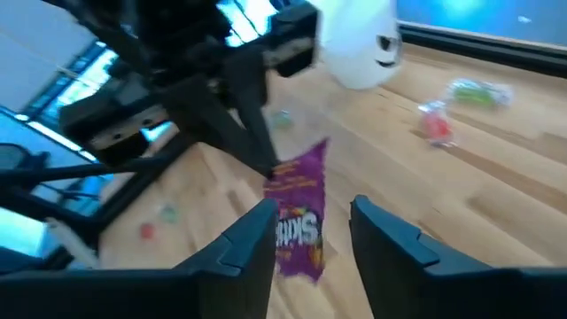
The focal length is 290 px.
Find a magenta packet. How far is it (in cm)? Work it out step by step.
Position in the image: (296, 185)
Opposite edges: (292, 275), (296, 158)
Span in the image = sqrt((296 - 292)^2 + (275 - 158)^2) = 117 px
Real span: about 6.2 cm
Distance = focal length * real span / span in the image = 290 * 6.2 / 117 = 15.4 cm
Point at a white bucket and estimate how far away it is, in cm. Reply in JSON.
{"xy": [359, 35], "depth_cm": 38.6}
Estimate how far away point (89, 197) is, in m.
2.991
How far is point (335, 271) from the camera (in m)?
0.334
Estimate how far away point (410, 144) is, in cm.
37.3
